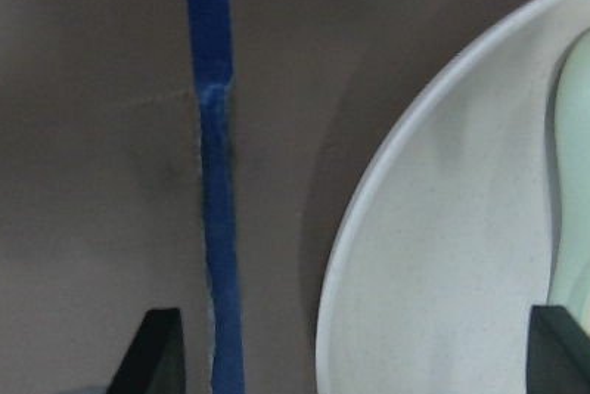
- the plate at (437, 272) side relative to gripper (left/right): right
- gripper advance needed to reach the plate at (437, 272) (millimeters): 57
